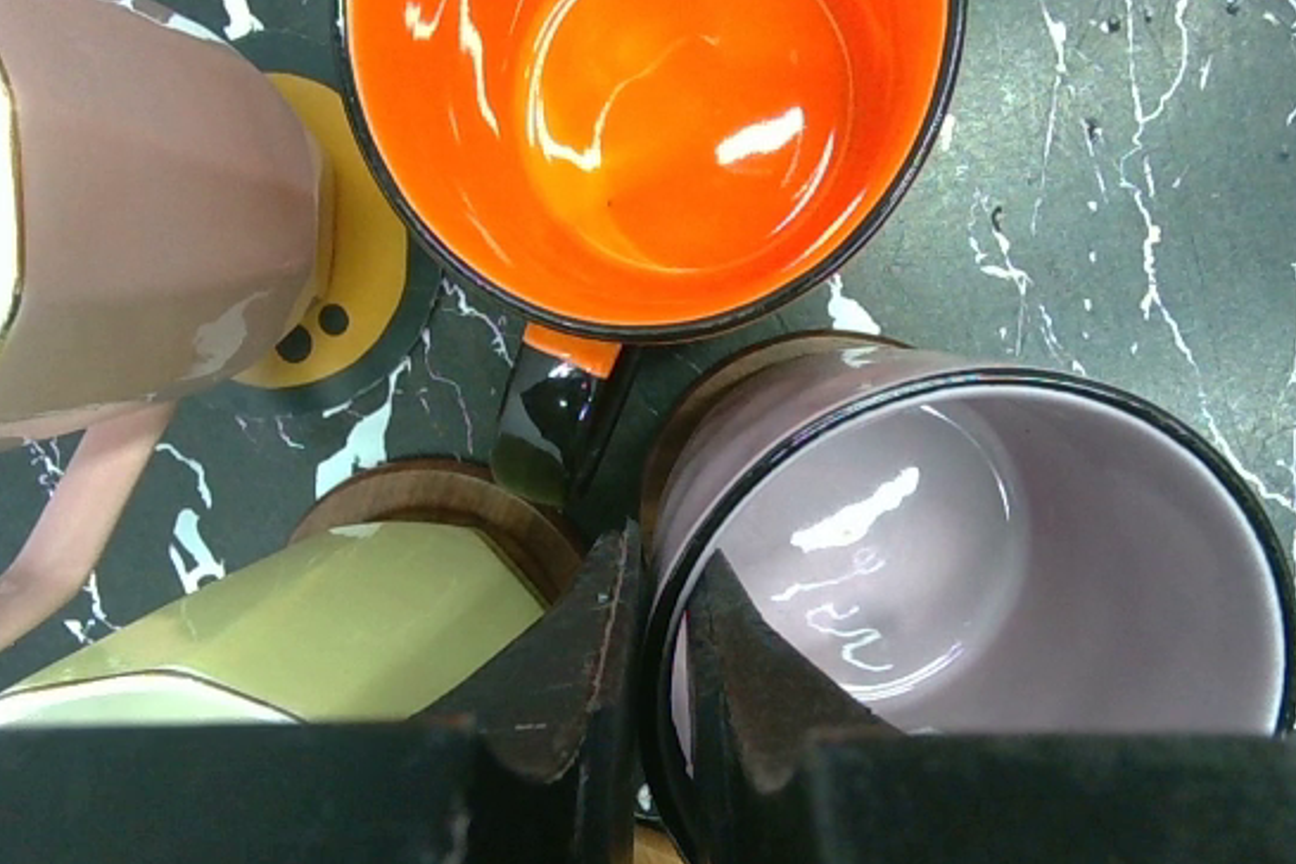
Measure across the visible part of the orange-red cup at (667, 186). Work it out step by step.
Actual span ≈ 7.3 cm
Edge pixels: (388, 186), (905, 186)
Span in pixels = 905 − 388 = 517 px
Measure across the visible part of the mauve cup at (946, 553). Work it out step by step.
Actual span ≈ 7.9 cm
Edge pixels: (653, 613), (1248, 493)
Span in pixels = √((1248 − 653)² + (613 − 493)²) = 607 px
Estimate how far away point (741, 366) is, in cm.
21.4
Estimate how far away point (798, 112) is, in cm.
20.1
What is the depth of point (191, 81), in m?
0.150
